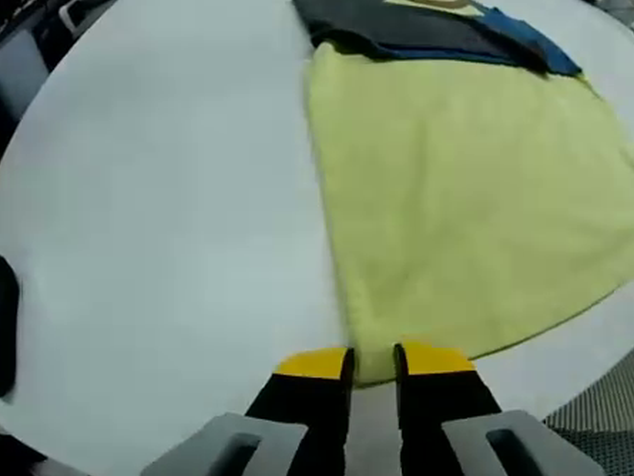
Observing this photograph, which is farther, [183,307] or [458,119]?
[458,119]

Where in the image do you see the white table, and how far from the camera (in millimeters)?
(164, 154), 177 millimeters

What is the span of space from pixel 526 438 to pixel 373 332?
0.294ft

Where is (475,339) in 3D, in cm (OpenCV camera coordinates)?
(7.3, 5.1, 12.5)

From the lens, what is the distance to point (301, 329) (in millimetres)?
132

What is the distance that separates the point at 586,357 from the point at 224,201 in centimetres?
22.7

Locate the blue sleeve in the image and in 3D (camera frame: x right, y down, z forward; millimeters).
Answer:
[536,44], at (263, -239, 242)

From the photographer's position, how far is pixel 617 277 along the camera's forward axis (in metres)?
0.13

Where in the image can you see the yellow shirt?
(476, 197)

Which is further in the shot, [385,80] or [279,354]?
[385,80]

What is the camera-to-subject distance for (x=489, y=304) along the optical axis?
0.13 metres

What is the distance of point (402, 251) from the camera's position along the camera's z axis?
0.15 metres

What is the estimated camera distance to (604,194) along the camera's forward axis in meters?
0.16

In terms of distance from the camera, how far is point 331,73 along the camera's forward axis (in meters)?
0.21

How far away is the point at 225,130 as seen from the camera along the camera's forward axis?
184 millimetres

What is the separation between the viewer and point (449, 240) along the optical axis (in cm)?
14.8

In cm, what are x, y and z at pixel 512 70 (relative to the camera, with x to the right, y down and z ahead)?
(19.2, -16.9, 22.4)

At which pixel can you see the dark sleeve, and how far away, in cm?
(376,23), 23.6 cm

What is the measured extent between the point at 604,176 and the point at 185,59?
0.39 meters

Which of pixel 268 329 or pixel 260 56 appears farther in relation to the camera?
pixel 260 56

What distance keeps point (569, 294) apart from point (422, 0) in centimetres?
37.5
